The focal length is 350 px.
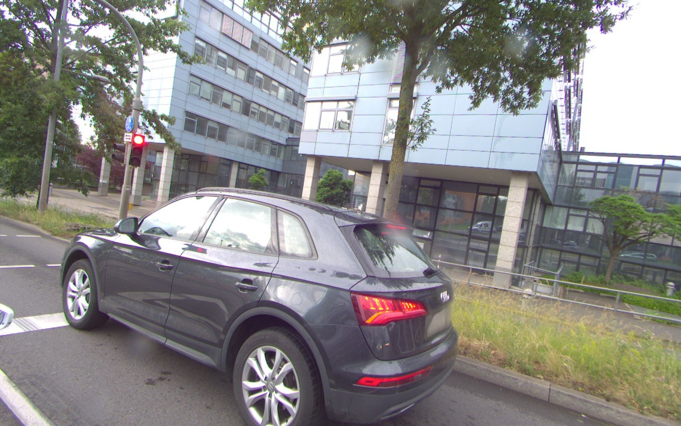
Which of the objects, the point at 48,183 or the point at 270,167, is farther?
the point at 270,167

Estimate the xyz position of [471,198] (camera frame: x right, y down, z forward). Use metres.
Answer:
(8.48, -1.50, 22.92)

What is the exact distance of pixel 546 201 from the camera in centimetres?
2668

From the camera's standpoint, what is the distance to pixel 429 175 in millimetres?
23081

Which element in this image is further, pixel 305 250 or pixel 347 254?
pixel 305 250

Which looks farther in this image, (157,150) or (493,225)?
(157,150)

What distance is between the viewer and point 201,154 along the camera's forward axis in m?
37.4

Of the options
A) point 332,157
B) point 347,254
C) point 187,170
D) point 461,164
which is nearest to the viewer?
point 347,254

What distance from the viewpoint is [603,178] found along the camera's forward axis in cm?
3124

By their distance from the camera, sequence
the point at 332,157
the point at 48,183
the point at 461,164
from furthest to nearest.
1. the point at 332,157
2. the point at 461,164
3. the point at 48,183

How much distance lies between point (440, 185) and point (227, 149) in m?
23.2

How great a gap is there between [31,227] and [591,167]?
33.2m

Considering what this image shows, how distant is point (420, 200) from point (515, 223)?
9704 mm

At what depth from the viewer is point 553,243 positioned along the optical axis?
91.8 feet

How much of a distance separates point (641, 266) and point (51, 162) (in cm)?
3429

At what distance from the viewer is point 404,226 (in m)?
2.87

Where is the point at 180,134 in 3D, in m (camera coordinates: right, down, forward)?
(-15.15, -7.96, 32.83)

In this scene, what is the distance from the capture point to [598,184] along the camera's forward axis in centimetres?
2663

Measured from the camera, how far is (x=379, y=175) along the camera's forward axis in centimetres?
2023

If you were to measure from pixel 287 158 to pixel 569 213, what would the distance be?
3183 cm

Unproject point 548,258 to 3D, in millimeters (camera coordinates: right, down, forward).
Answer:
(16622, 2809, 28162)

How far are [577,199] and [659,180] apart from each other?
4.93 meters

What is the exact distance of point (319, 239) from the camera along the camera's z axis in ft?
8.09
